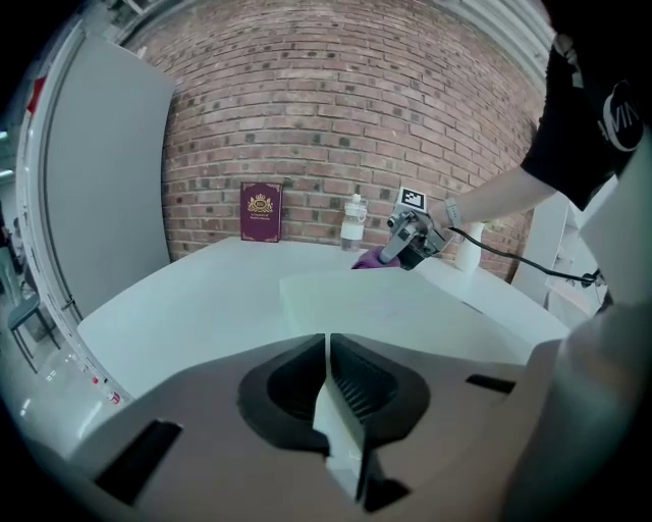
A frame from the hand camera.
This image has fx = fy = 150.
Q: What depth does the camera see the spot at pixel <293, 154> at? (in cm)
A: About 51.0 cm.
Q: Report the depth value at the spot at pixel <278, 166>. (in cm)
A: 52.4 cm.
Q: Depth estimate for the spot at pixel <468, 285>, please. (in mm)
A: Approximately 390 mm.
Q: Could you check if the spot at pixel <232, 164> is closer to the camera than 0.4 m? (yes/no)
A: no
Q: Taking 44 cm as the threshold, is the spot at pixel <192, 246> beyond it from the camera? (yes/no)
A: yes
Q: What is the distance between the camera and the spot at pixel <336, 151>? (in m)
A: Its depth is about 0.509 m.
